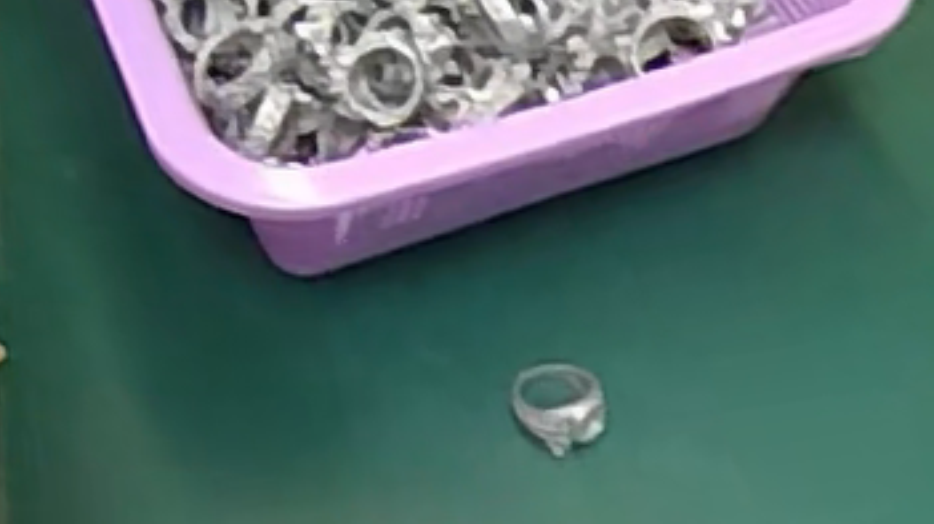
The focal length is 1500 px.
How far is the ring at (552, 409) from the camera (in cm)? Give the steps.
Endpoints: (510, 409), (607, 409)
Real size ≈ 2.6 cm
Size in pixels = 607 - 510 = 97 px
Distance = focal length · real size / size in pixels = 1500 · 2.6 / 97 = 40.2 cm
